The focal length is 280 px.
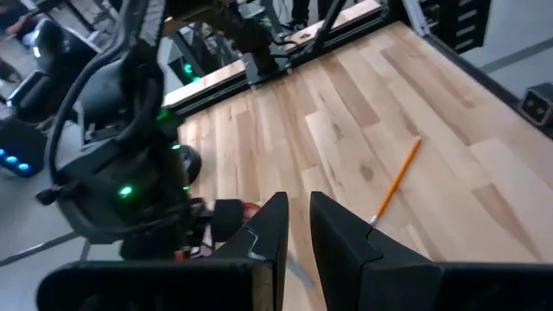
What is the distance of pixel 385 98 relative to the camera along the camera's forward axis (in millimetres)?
571

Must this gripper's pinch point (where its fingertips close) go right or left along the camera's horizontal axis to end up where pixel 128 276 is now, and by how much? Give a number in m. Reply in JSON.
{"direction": "left", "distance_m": 0.029}

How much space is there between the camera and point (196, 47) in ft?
5.975

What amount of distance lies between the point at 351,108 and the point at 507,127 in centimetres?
26.5

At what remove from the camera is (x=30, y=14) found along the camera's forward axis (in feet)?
15.274

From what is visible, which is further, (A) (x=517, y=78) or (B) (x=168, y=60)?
(B) (x=168, y=60)

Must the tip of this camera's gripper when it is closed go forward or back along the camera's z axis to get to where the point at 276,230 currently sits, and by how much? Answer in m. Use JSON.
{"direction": "back", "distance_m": 0.037}

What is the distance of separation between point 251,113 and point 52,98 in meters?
0.397

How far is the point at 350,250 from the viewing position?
0.065 metres

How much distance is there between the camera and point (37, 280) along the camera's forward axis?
6.377ft

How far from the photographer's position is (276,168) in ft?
1.857

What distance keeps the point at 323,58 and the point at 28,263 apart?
8.728 ft

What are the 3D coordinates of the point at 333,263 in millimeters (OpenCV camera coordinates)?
(15, 29, 77)

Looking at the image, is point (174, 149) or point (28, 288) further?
point (28, 288)

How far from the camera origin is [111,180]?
0.231 meters

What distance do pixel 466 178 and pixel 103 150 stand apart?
46.4cm

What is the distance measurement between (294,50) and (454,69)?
39.1cm

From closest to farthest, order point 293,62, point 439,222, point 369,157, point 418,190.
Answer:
point 439,222, point 418,190, point 369,157, point 293,62

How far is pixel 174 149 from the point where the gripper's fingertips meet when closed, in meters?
0.187

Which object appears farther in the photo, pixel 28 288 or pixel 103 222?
pixel 28 288

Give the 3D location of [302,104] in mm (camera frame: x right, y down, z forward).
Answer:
(58, -126, 659)

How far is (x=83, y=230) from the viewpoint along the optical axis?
0.239 m

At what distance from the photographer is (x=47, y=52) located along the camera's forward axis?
432 millimetres

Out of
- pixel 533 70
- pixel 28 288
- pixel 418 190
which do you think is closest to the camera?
pixel 418 190

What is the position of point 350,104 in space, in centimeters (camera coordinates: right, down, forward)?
(15.4, -11.5, 60.0)

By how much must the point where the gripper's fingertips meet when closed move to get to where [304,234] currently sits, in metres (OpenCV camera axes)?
(0.033, 0.106, 0.347)

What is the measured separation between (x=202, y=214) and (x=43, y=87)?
36.0cm
